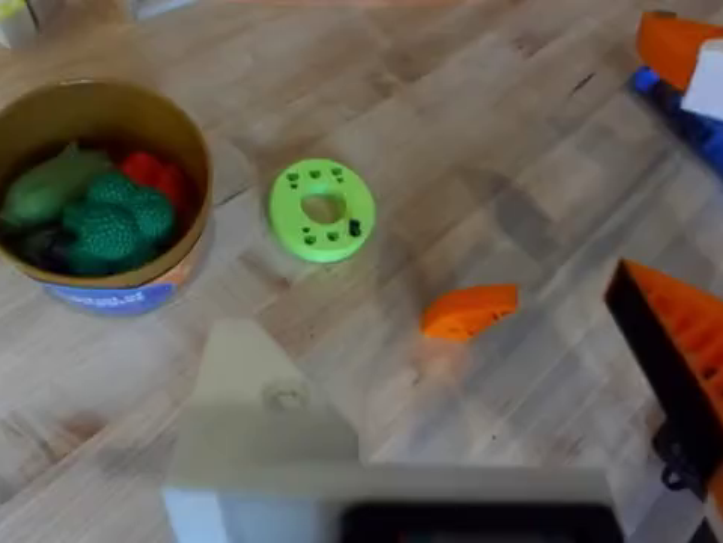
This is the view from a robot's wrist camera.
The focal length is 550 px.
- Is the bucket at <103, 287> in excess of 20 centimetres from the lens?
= Yes
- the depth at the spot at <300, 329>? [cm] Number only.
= 43.8
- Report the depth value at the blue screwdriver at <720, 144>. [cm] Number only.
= 64.7
